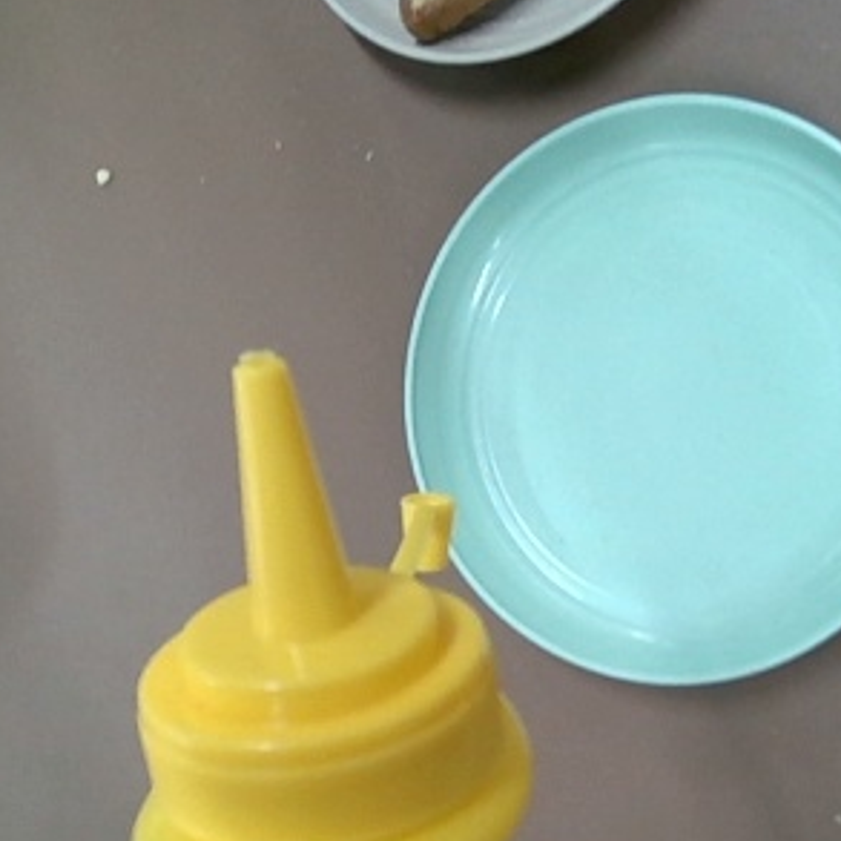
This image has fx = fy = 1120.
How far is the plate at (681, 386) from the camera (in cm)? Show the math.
Physical span ≈ 19.7 cm
Edges: (564, 126), (807, 650)
Apparent span = sqrt((807 - 564)^2 + (650 - 126)^2) = 578 px
Depth = focal length * physical span / apparent span = 1120 * 19.7 / 578 = 38.2 cm
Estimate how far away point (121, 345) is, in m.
0.542
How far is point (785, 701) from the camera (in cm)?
39.6
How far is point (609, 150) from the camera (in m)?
0.387
